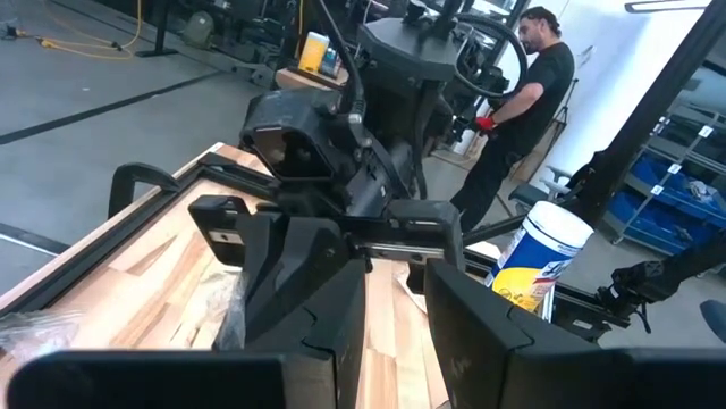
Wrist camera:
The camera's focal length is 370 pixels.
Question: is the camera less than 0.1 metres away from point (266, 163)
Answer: no

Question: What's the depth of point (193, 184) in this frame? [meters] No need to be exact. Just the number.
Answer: 0.7

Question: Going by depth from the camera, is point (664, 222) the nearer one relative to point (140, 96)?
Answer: no

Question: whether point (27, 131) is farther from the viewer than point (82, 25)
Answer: no

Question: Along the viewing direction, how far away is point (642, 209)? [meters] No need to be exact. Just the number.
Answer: 4.4

